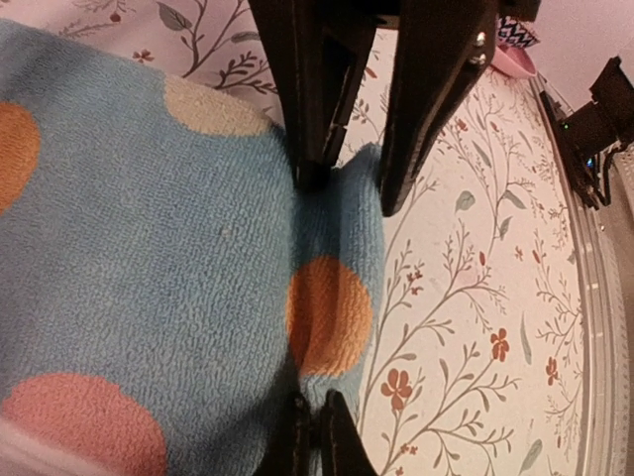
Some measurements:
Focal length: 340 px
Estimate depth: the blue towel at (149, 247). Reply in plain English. 86 mm, roughly.
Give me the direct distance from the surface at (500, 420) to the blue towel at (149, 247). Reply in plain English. Just about 172 mm.
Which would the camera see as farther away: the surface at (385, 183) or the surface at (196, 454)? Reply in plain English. The surface at (385, 183) is deeper.
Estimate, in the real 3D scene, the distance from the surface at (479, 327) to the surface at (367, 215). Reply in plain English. Just about 96 mm.
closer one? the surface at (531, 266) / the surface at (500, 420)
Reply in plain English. The surface at (500, 420) is closer.
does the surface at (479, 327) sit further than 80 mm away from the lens yes
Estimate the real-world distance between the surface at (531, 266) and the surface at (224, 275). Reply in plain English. roughly 199 mm
